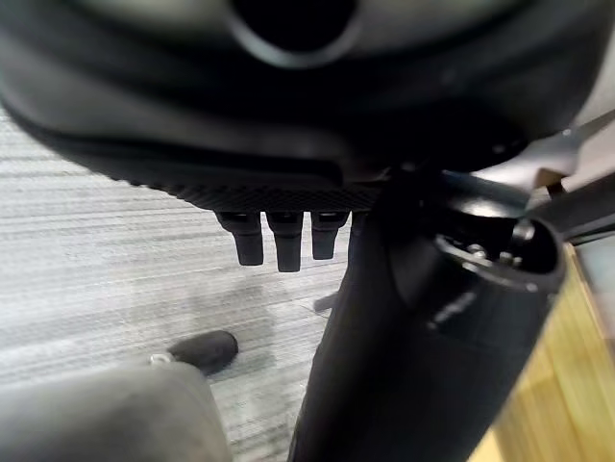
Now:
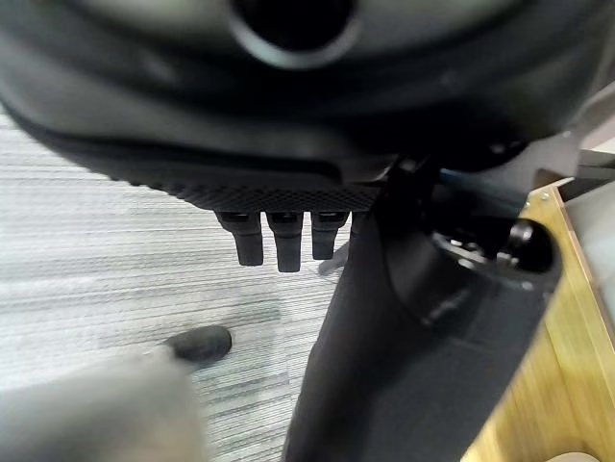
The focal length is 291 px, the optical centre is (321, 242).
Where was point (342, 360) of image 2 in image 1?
on the gripper
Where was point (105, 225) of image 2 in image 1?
[92, 296]
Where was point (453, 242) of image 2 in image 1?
moved
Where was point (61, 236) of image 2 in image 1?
[47, 311]
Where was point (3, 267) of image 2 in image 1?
out of view
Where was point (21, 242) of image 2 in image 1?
[6, 321]
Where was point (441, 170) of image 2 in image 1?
on the gripper
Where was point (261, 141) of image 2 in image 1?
on the gripper
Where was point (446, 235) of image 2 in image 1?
on the gripper
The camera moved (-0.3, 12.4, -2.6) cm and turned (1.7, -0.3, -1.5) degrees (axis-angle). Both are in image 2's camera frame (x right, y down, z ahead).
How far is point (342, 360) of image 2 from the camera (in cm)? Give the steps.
Match in image 1: it moves with the camera, so can't triangulate
Depth ≈ 6.8 cm
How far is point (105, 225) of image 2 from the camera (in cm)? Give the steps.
Match in image 1: (92, 296)
Lens distortion: small
Corrected for the turn = (92, 296) rotated by (-1.7, 0.3, 1.5) degrees = (92, 299)
Disparity in y = 299 − 225 = 74 px
Pixels from centre = 299 − 242 = 57 px
Depth = (focal length × move down − pixels from centre × move ahead) / disparity = (291 × 12.4 − 57 × (-2.6)) / 74 = (3608.4 − (-148.2)) / 74 = 3756.6 / 74 = 50.8 cm
